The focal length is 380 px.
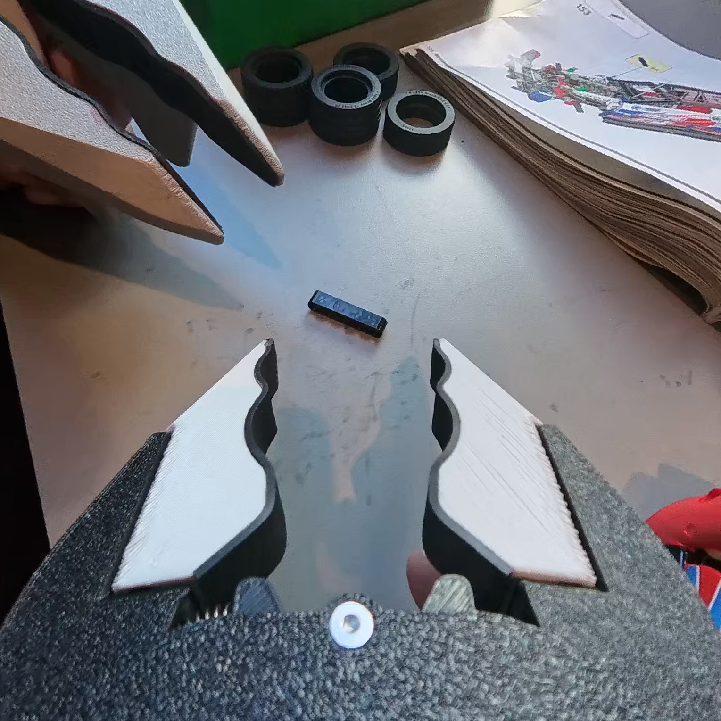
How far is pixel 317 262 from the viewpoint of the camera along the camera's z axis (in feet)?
0.670

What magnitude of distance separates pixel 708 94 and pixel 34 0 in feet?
1.154

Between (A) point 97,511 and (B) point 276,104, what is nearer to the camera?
(A) point 97,511

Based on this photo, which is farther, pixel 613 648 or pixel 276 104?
pixel 276 104

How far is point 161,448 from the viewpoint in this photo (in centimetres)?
8.4

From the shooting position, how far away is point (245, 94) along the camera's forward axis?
0.243 metres

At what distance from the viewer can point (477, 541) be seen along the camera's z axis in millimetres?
65

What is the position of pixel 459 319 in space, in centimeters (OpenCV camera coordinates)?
(5.0, -1.9, 19.4)

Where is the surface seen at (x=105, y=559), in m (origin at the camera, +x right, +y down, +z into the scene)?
(-0.042, 0.033, 0.061)

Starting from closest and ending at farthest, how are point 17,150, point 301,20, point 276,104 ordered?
point 17,150 < point 276,104 < point 301,20

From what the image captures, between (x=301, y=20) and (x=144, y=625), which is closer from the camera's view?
(x=144, y=625)

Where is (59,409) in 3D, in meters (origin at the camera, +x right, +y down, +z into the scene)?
(-0.130, 0.022, 0.161)

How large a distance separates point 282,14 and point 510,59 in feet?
0.508

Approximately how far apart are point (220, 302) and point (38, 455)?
0.100 metres

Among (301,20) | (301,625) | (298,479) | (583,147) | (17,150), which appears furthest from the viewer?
(301,20)

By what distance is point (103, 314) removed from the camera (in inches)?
7.19

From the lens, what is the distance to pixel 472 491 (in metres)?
0.075

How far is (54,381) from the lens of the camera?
16.6cm

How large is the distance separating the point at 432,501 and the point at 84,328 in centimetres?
18.4

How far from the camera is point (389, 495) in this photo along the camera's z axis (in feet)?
0.506

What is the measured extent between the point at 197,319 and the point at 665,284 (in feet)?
0.811

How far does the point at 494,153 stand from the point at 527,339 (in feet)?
0.438

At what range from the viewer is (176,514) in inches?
2.71
